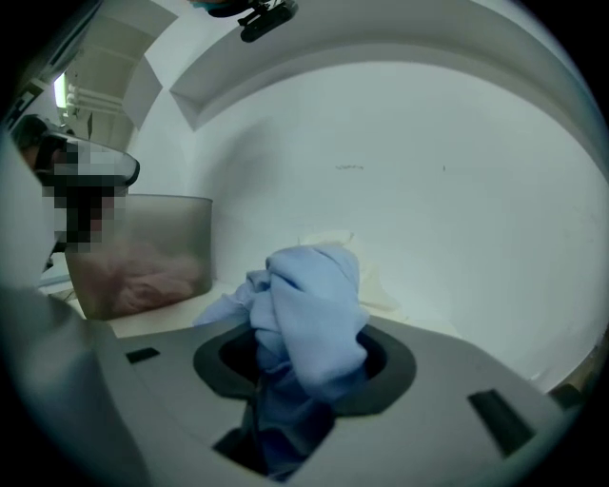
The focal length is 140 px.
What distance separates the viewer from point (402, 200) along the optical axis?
0.21 metres

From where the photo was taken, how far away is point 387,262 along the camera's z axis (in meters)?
0.23

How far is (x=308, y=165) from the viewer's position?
10.26 inches

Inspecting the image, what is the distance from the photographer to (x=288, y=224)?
11.47 inches

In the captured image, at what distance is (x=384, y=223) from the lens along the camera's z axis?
0.22m

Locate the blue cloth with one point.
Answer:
(309, 323)

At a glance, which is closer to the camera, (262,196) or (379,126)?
(379,126)

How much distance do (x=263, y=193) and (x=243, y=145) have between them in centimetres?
15.9

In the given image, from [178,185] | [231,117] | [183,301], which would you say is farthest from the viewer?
[178,185]

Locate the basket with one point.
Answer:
(167, 238)

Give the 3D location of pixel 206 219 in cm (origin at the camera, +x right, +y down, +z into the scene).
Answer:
(-23.3, -5.4, 30.2)

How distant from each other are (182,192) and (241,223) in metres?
0.34

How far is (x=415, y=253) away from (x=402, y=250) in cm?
2.4

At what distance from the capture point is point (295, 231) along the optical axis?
287 millimetres

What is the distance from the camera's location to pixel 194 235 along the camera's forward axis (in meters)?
0.28

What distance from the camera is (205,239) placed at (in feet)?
1.00

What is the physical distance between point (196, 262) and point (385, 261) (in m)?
0.40

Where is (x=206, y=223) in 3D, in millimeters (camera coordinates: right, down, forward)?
(-233, -45, 303)

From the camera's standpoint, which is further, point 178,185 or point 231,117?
point 178,185
